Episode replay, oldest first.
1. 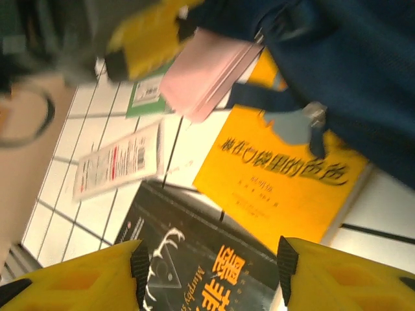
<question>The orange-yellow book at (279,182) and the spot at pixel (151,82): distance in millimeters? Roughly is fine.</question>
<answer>260 mm</answer>
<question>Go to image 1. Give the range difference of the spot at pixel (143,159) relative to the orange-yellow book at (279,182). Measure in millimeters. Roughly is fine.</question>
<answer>142 mm</answer>
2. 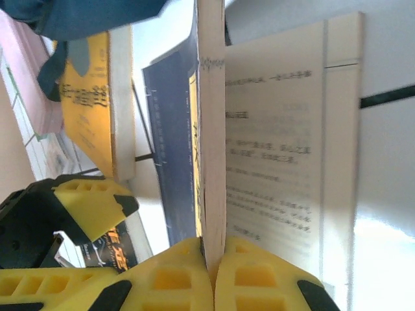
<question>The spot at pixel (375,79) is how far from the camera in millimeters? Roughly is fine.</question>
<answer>87 mm</answer>
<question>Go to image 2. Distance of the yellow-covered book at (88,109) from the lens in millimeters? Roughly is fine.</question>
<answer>236 mm</answer>
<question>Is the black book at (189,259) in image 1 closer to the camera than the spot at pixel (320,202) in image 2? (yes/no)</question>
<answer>No</answer>
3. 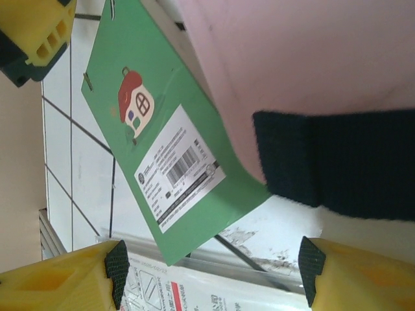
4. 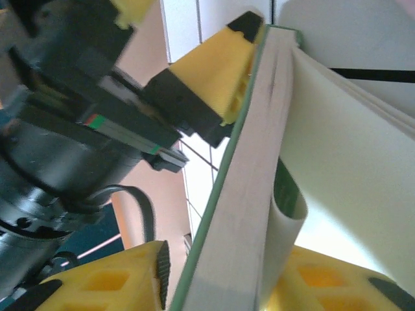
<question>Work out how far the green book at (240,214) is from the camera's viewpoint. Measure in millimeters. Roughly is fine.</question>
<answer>63 mm</answer>
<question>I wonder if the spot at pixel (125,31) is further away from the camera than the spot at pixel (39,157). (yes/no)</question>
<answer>No</answer>
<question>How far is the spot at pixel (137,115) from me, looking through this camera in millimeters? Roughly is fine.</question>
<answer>96 mm</answer>
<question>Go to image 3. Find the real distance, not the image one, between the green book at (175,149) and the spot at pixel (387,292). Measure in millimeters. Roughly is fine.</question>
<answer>103 mm</answer>
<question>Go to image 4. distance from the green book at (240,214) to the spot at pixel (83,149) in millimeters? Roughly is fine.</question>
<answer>73 mm</answer>
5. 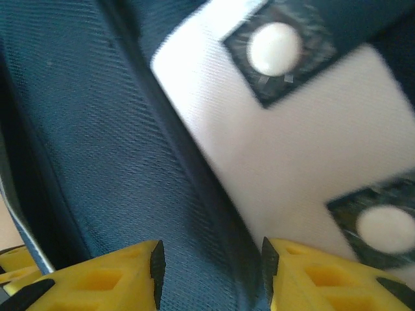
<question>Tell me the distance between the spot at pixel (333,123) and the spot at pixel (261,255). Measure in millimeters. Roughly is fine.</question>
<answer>55 mm</answer>
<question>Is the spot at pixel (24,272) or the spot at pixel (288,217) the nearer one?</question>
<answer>The spot at pixel (288,217)</answer>
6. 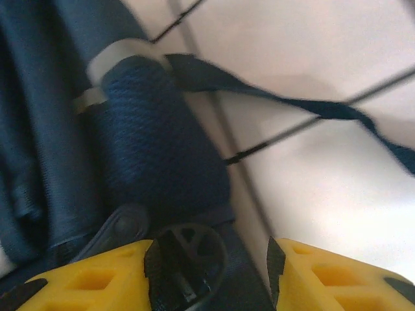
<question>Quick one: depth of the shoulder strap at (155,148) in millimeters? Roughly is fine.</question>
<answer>110 mm</answer>
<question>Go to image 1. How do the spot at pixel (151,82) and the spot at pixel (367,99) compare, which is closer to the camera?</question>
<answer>The spot at pixel (367,99)</answer>
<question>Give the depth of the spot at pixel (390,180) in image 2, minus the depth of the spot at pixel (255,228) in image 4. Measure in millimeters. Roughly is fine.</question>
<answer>30 mm</answer>
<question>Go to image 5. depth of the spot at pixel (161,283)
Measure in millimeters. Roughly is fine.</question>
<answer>91 mm</answer>
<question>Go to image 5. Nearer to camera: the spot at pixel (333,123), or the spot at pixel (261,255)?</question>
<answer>The spot at pixel (333,123)</answer>
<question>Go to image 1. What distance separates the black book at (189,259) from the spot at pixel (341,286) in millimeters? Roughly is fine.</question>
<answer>209 mm</answer>
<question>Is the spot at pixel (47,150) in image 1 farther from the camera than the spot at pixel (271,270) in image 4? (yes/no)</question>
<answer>Yes</answer>
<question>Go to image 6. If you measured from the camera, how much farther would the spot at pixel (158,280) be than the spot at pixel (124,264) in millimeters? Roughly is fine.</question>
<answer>24 mm</answer>
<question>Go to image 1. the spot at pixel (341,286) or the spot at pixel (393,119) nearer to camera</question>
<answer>The spot at pixel (341,286)</answer>
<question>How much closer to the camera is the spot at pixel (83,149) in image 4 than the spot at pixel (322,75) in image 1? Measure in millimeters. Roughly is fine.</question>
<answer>52 mm</answer>
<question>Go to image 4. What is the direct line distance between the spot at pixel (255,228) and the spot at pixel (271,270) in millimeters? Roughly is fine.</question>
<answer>14 mm</answer>
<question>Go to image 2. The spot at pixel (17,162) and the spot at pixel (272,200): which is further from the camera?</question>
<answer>The spot at pixel (17,162)</answer>
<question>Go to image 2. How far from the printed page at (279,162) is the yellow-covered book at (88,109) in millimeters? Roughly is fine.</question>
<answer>190 mm</answer>
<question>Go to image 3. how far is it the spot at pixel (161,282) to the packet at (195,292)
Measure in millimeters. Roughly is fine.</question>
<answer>38 mm</answer>
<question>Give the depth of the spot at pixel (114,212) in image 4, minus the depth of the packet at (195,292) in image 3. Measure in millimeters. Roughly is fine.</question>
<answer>254 mm</answer>
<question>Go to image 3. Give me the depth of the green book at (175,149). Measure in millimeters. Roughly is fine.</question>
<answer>135 mm</answer>
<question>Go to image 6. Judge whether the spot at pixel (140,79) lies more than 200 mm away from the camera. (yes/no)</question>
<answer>No</answer>
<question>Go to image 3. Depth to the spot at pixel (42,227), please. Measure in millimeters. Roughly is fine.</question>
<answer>445 mm</answer>
